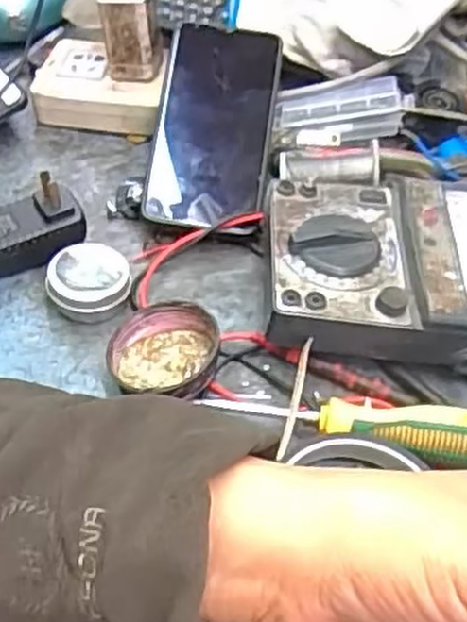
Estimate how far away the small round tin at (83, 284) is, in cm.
46.3
